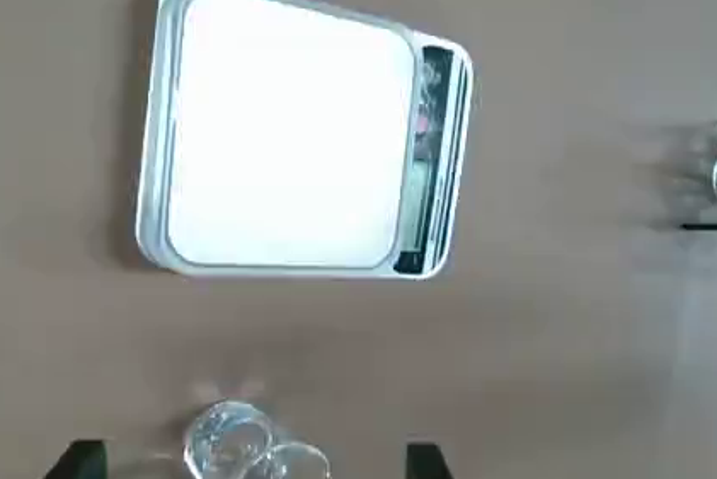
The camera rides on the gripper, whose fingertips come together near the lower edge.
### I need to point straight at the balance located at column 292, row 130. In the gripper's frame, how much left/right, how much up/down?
right: 0.4 centimetres, up: 8.8 centimetres

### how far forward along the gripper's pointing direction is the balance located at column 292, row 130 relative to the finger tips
19.9 centimetres

